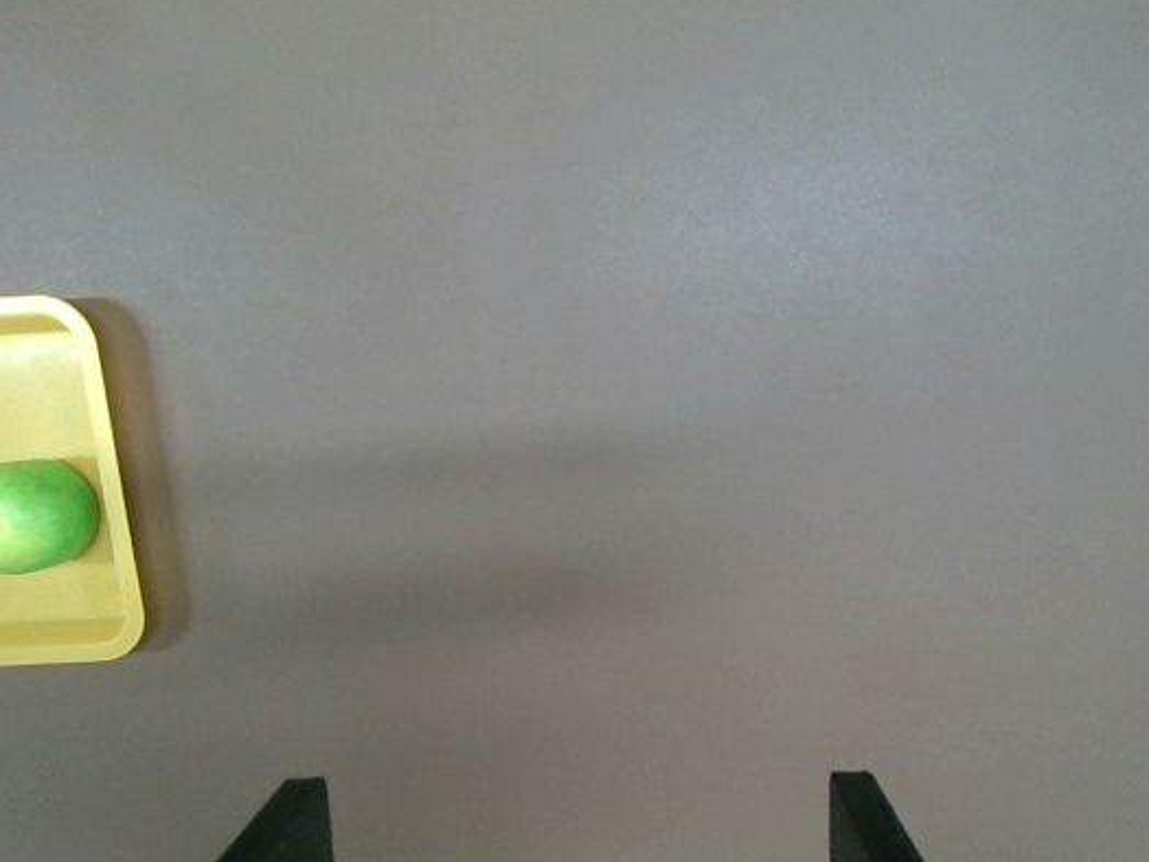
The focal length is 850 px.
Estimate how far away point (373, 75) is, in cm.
56.1
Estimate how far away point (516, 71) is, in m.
0.556
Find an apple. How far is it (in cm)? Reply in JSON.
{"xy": [20, 516], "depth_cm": 55.9}
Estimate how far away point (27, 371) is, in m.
0.605
